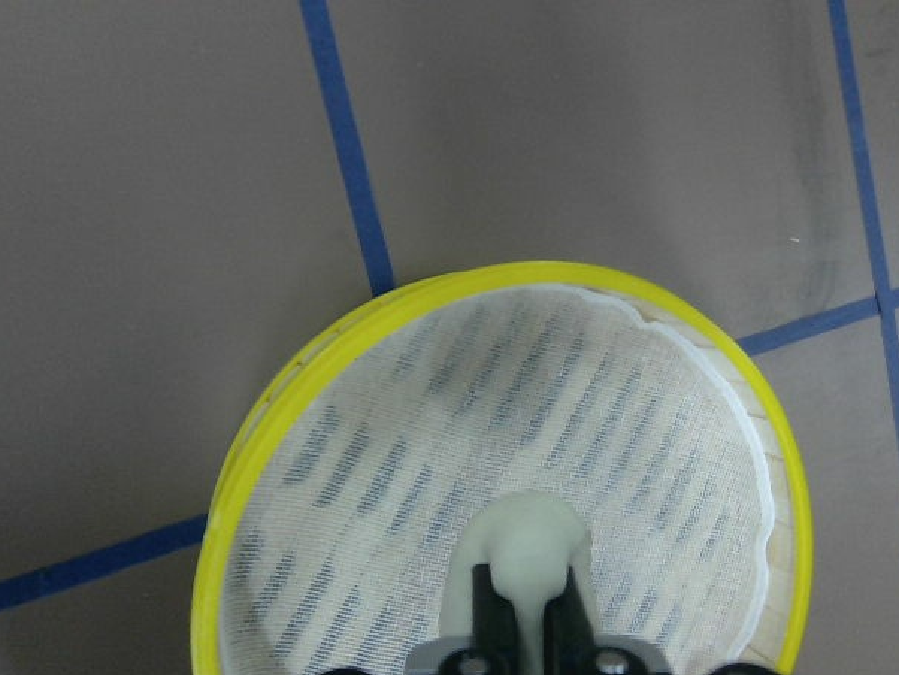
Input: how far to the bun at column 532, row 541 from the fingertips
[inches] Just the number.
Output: 0.7
